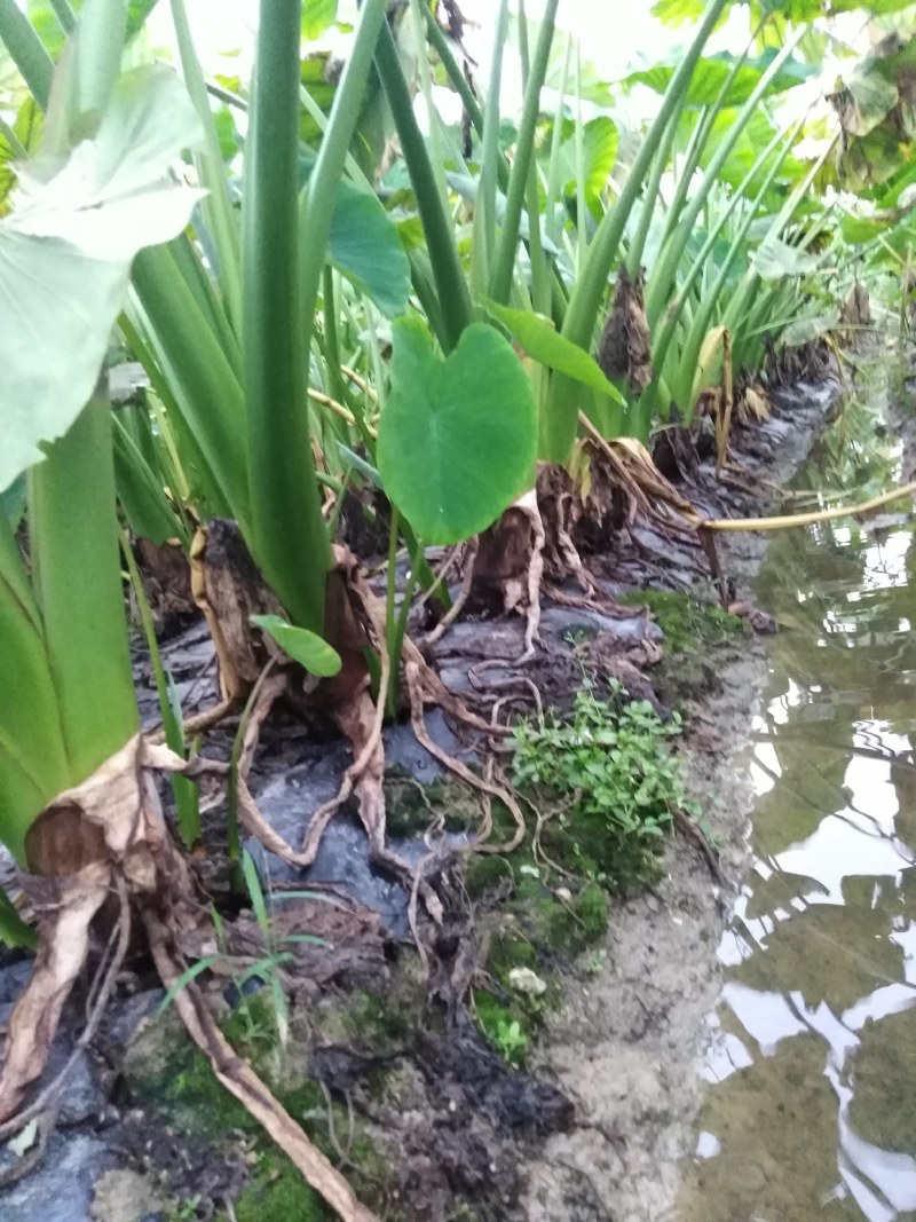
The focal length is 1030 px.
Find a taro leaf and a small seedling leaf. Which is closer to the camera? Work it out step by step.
Taro leaf: at (455, 431), depth ≈ 82.4 cm
Small seedling leaf: at (553, 348), depth ≈ 91.4 cm
Depths: 82.4 < 91.4
Closer to the camera: taro leaf
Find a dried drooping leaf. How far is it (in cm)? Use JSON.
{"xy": [233, 604], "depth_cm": 88.0}
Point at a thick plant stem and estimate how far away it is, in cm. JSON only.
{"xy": [85, 589], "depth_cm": 65.3}
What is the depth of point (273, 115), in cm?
70.4
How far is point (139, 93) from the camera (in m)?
0.556
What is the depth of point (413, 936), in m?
0.761
